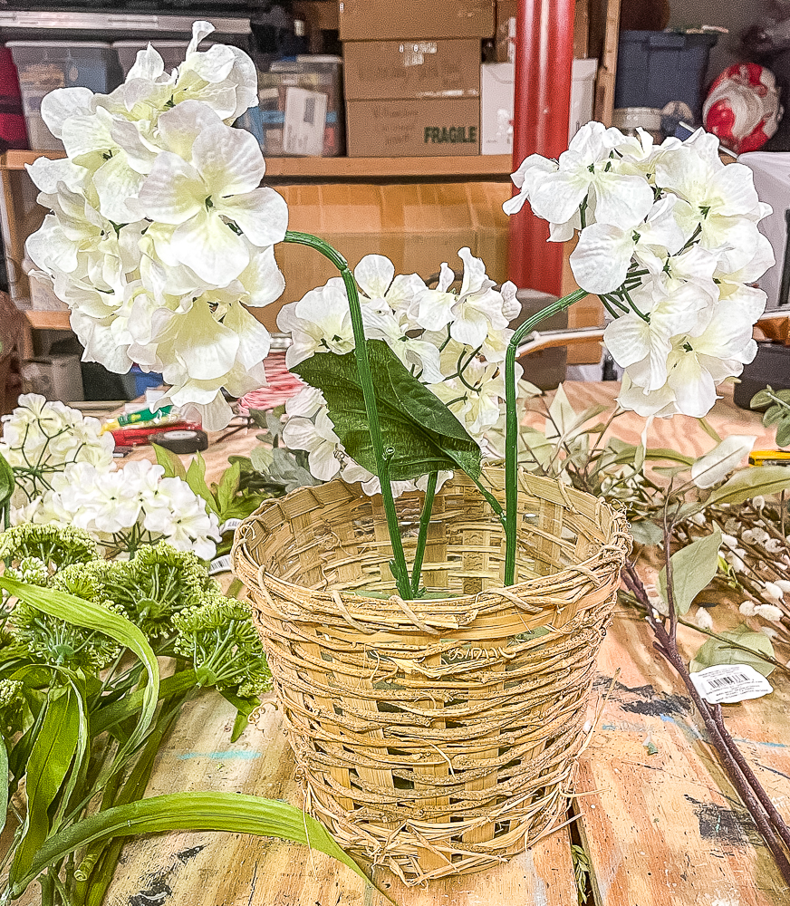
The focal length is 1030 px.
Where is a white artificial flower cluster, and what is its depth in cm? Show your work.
Location: (164, 225)
Edges: (142, 51), (207, 428)
Span in the image = sqrt((207 - 142)^2 + (428 - 51)^2) = 383 px
Real span: about 20.7 cm
Distance from the camera = focal length * real span / span in the image = 1030 * 20.7 / 383 = 55.7 cm
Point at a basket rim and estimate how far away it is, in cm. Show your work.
Location: (462, 600)
Edges: (234, 562), (631, 543)
Span in the image = sqrt((631 - 234)^2 + (562 - 543)^2) = 397 px
Real span: about 22.6 cm
Distance from the camera = focal length * real span / span in the image = 1030 * 22.6 / 397 = 58.6 cm
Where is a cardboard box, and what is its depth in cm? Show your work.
Location: (391, 229)
Edges: (275, 247), (505, 215)
Span in the image = sqrt((505 - 275)^2 + (247 - 215)^2) = 232 px
Real span: about 39.3 cm
Distance from the camera = focal length * real span / span in the image = 1030 * 39.3 / 232 = 174.5 cm
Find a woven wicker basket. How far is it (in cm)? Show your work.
Location: (438, 665)
Edges: (420, 495), (449, 872)
Span in the image = sqrt((449 - 420)^2 + (872 - 495)^2) = 378 px
Real span: about 22.1 cm
Distance from the camera = focal length * real span / span in the image = 1030 * 22.1 / 378 = 60.2 cm
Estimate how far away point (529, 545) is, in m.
0.69
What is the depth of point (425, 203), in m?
1.77
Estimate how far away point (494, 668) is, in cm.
58.1
